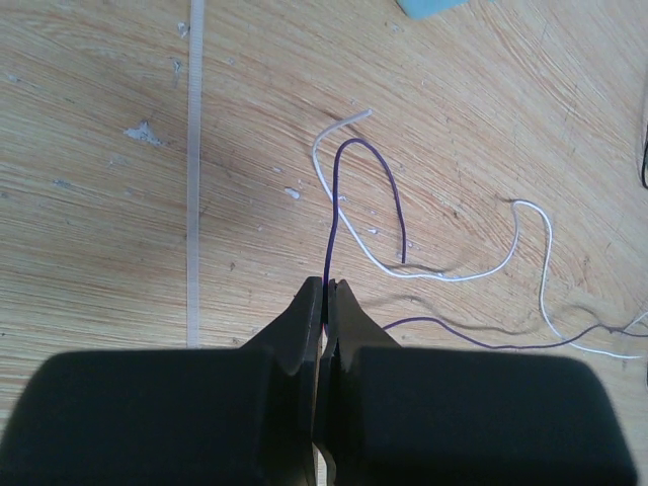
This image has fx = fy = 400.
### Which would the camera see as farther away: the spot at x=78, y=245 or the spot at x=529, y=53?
the spot at x=529, y=53

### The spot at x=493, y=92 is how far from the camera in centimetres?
25.5 centimeters

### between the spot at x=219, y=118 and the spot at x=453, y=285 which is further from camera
the spot at x=453, y=285

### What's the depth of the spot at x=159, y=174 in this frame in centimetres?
15.1 centimeters

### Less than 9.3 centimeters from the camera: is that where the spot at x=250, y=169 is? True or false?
false

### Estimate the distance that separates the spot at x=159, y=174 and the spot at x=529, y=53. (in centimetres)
25.9 centimeters

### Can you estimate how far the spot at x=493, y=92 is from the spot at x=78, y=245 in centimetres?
24.8 centimeters

